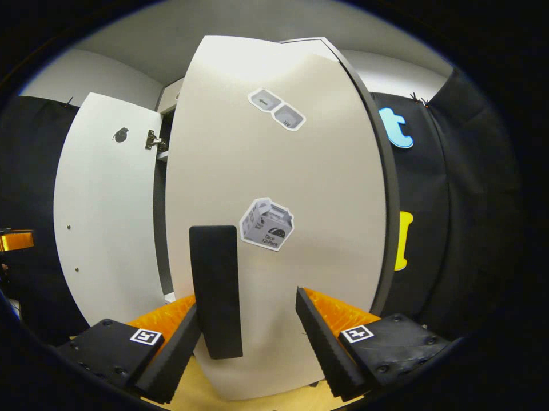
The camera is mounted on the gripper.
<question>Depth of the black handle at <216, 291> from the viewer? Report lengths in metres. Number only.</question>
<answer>0.108</answer>
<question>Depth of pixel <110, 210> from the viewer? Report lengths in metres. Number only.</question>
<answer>0.273</answer>
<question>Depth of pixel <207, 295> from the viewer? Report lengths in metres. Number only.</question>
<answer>0.106</answer>
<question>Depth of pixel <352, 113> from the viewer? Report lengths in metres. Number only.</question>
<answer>0.207</answer>
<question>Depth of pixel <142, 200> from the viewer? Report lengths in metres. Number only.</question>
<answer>0.360</answer>
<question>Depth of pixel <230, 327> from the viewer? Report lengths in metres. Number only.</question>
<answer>0.106</answer>
